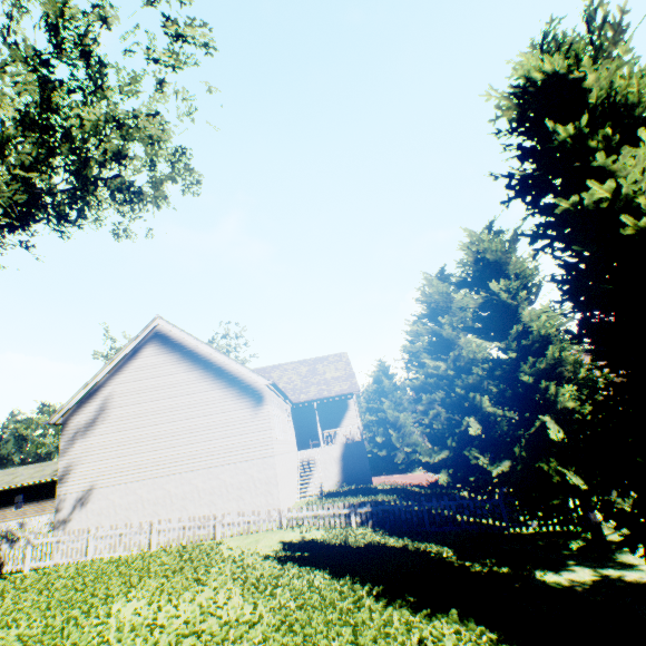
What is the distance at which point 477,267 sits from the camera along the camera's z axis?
503 inches

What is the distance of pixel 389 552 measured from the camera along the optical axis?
1078 centimetres

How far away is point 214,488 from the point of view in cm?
1633

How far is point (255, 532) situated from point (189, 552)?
2585 millimetres

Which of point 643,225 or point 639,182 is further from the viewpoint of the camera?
point 639,182

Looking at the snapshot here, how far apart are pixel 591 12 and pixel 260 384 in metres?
16.6

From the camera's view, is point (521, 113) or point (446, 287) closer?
point (521, 113)

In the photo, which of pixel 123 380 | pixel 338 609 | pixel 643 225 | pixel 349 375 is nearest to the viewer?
pixel 643 225

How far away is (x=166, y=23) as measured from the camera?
1176cm

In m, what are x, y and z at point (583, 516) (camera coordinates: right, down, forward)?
(7.33, 5.45, 10.41)

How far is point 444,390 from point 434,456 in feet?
10.3

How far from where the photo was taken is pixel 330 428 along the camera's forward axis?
95.3 feet

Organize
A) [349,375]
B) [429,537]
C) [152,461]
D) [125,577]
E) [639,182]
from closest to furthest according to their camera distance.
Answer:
[639,182]
[125,577]
[429,537]
[152,461]
[349,375]

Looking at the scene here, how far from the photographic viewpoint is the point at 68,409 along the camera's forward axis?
56.2ft

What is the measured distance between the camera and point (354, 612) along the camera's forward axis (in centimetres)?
714

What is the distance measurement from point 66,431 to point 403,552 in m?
16.4

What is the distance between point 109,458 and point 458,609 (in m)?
16.1

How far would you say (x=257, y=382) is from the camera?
1781 cm

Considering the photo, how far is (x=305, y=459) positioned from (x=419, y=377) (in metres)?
9.75

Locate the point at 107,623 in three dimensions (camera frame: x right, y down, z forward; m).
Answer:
(-4.38, 6.09, 7.32)

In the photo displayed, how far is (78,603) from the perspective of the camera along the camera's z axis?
8879 mm

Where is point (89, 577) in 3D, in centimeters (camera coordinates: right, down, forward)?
(-729, 794, 1120)

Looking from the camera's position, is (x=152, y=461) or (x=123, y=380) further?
(x=123, y=380)
